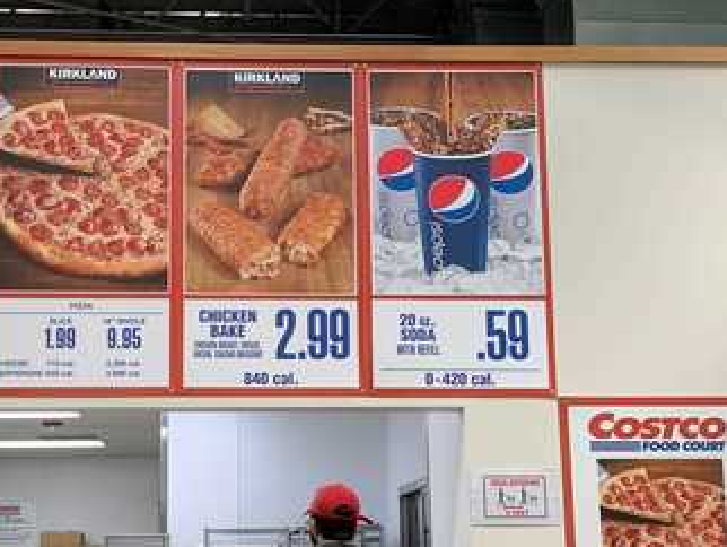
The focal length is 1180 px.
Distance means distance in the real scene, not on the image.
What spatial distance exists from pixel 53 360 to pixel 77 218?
0.57 meters

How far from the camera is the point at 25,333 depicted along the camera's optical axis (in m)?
4.35

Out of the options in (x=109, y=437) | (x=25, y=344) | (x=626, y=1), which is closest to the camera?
(x=25, y=344)

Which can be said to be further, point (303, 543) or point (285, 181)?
point (303, 543)

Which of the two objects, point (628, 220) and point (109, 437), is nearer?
point (628, 220)

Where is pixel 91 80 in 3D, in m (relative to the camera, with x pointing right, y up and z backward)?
(-1.08, 0.76, -4.65)

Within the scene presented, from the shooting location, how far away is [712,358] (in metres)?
4.69

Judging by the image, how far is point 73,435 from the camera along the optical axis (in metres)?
11.0

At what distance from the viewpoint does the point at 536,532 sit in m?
4.45

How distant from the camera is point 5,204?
448cm

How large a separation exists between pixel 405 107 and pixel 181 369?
54.2 inches

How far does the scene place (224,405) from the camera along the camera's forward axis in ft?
14.3

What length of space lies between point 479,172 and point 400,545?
3768 mm

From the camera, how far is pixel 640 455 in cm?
456

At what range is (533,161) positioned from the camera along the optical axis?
478cm

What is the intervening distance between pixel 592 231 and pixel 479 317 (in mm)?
578

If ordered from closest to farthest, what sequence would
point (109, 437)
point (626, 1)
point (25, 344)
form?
point (25, 344) → point (626, 1) → point (109, 437)

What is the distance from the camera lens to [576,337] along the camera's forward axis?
15.2 ft

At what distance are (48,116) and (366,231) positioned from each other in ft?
4.36

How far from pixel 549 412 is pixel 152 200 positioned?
1.74m

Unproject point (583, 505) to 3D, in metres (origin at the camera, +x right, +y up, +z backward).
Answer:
(0.83, -0.88, -4.49)

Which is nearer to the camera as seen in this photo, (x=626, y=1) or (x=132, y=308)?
(x=132, y=308)

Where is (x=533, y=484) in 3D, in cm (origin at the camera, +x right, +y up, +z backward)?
(64, -80, -448)
